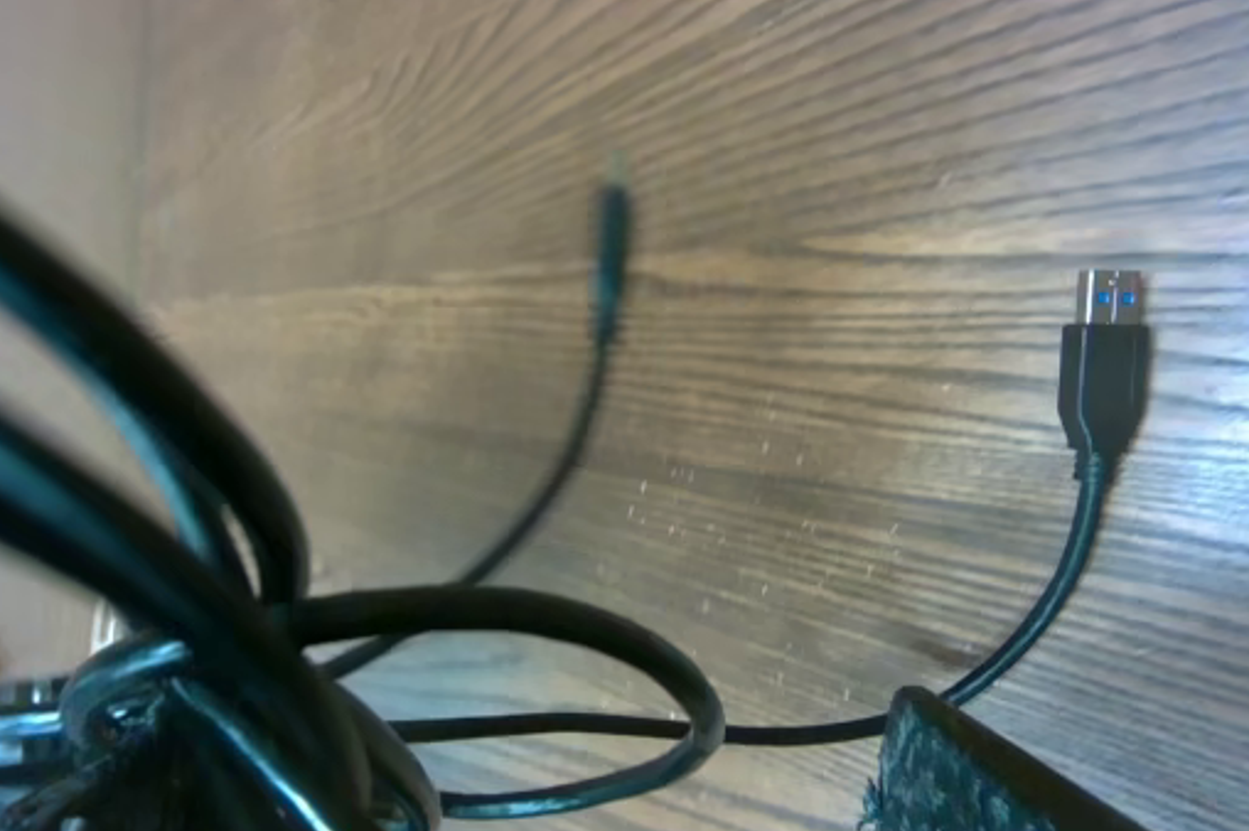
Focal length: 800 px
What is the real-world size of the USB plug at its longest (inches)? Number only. 1.7
